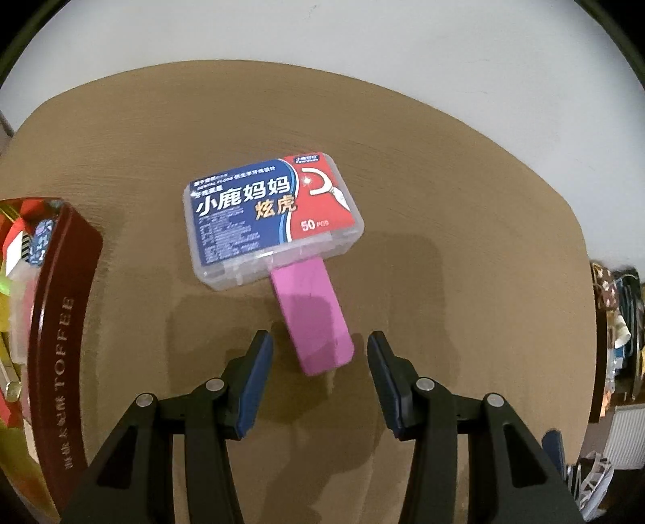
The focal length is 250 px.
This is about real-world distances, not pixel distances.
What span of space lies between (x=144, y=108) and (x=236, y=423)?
0.290m

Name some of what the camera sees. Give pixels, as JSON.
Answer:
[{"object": "slim pink block", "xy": [312, 318]}, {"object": "brown wooden table", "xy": [463, 261]}, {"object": "dark red toffee tin", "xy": [60, 330]}, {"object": "clear dental floss box", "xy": [274, 218]}]

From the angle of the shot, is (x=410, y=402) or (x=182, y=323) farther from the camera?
(x=182, y=323)

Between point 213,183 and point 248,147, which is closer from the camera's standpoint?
point 213,183

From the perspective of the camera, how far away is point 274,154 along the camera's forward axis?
0.594 ft

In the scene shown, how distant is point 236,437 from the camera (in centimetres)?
6.2

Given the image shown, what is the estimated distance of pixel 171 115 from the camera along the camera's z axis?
0.173 meters

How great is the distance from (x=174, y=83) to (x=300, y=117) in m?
0.165

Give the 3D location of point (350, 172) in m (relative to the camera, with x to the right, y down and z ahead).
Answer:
(0.023, -0.077, 0.187)

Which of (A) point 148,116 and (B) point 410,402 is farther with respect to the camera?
(A) point 148,116

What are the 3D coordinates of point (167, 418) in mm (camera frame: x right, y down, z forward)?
(-52, 50, 61)

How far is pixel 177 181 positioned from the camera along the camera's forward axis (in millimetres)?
160

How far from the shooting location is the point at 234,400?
0.071m

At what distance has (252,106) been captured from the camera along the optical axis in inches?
7.48

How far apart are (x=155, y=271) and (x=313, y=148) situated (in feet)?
0.503

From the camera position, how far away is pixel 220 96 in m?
0.187

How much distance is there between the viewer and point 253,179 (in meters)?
0.126

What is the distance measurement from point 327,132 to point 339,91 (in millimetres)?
71
